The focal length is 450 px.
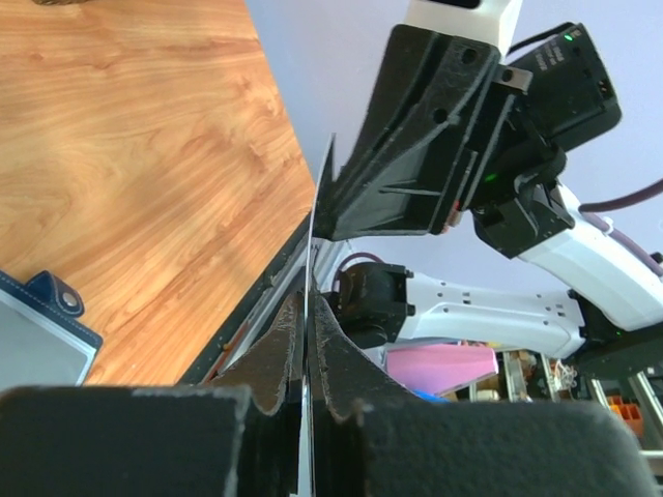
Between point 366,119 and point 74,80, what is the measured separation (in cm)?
24.3

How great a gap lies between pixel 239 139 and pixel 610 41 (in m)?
0.506

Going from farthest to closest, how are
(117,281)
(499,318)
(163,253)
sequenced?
1. (499,318)
2. (163,253)
3. (117,281)

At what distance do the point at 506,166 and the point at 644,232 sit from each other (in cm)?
52.9

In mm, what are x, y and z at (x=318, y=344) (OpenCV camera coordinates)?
(-3, 21, 100)

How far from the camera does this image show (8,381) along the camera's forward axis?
231 millimetres

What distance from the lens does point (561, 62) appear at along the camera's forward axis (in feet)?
0.918

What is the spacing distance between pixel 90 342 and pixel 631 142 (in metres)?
0.730

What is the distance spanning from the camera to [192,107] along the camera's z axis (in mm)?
463

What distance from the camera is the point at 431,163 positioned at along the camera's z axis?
0.242 meters

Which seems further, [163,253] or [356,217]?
[163,253]

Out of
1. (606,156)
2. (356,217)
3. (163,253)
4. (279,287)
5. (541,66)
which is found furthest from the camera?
(606,156)

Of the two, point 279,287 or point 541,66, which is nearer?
point 541,66

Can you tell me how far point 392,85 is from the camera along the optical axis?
23.0cm

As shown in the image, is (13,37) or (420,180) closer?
(420,180)

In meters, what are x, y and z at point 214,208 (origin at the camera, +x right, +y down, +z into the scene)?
(-0.122, -0.041, 0.461)

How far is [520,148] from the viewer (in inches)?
12.59

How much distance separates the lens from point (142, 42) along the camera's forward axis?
1.347 ft

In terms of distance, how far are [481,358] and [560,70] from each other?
2.197 feet

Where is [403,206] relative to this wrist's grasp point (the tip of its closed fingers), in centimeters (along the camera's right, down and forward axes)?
(4.8, -4.2, 10.0)

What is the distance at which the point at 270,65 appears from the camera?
708mm

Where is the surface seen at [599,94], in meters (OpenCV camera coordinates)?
(0.163, -0.094, 0.279)

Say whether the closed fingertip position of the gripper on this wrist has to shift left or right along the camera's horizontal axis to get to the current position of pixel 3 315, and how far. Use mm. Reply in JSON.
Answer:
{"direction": "left", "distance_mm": 172}

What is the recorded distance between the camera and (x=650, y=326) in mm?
448

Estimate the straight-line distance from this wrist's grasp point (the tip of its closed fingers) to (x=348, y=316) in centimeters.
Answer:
34.1

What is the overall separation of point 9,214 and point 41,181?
0.034 m

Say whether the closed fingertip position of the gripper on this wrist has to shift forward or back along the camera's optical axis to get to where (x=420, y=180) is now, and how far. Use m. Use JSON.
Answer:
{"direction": "forward", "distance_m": 0.097}
